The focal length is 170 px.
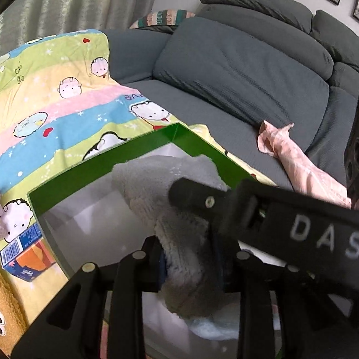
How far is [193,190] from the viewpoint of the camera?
0.087 metres

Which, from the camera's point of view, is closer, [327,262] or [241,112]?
[327,262]

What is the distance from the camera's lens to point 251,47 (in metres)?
0.436

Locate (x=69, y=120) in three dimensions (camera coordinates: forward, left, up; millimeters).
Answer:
(291, 236, 124)

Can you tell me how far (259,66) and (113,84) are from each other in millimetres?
490

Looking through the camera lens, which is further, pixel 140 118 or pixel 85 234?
pixel 140 118

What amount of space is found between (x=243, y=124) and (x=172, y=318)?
0.536 meters

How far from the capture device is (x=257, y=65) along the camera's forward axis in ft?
1.434

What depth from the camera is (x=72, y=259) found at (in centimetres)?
12.9

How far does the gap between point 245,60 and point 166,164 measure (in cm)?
56.6

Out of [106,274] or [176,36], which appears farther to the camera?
[176,36]

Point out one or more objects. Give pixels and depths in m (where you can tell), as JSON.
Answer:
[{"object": "blue-orange carton", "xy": [23, 254]}, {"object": "grey sofa", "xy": [233, 69], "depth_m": 0.462}, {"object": "striped cartoon sheet", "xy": [40, 110]}, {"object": "grey fluffy cloth", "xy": [164, 187], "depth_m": 0.102}, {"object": "pink cloth", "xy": [288, 154], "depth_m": 0.357}]

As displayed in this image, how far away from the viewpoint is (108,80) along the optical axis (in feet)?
1.499

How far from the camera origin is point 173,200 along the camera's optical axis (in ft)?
0.314

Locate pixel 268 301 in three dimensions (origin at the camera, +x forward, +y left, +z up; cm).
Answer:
(4.4, -3.2, -4.5)

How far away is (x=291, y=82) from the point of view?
41.3 cm

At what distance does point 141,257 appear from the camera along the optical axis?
0.250 feet

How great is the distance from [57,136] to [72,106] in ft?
0.433
